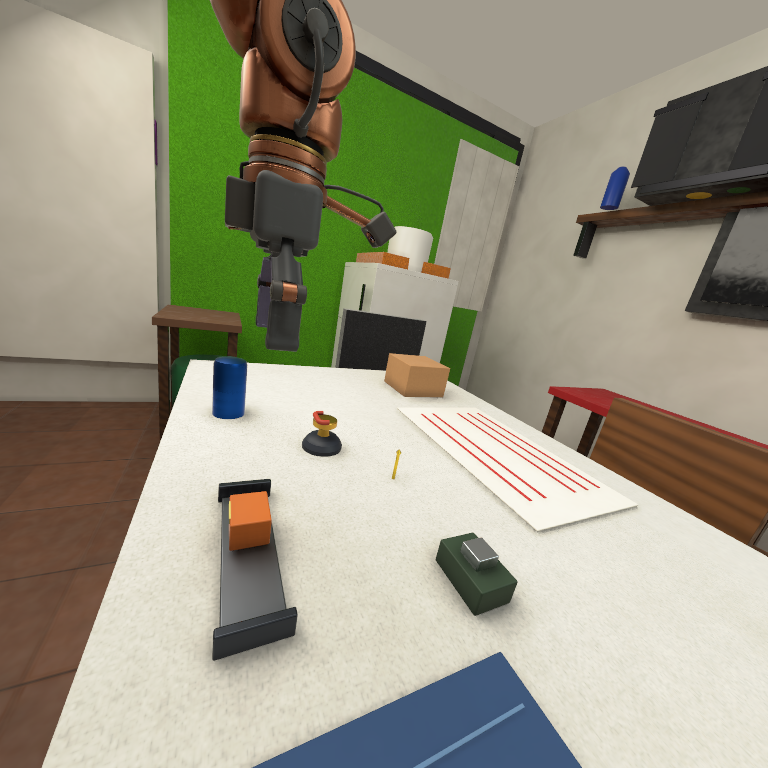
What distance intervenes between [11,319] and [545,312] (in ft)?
11.555

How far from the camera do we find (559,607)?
387 millimetres

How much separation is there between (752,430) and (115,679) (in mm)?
2440

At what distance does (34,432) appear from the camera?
1.703 m

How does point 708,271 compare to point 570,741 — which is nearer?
point 570,741

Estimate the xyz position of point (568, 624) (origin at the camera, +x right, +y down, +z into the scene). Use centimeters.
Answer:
(21.1, 27.5, 36.7)

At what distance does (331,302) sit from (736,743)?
2513mm

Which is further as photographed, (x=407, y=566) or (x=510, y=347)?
(x=510, y=347)

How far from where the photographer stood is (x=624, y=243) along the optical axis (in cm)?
213.5

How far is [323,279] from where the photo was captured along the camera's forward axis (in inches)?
95.04

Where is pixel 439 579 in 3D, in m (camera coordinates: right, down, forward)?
(0.068, 0.240, 0.395)

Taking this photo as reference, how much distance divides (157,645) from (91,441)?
1.986 metres

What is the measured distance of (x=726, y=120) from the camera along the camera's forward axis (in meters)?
1.466

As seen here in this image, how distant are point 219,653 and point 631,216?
104.67 inches

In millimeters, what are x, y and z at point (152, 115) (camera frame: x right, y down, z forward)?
(-1269, -1472, 1761)

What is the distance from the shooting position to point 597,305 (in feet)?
7.469

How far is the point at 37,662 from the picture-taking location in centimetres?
81.2

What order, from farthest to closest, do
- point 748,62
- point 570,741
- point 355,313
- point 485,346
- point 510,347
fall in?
1. point 485,346
2. point 510,347
3. point 748,62
4. point 355,313
5. point 570,741

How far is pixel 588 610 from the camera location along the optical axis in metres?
0.390

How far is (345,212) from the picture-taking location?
0.299m

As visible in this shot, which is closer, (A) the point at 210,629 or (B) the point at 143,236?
(A) the point at 210,629

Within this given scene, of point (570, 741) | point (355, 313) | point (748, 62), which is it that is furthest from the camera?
point (748, 62)

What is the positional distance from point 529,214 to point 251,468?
3174 mm
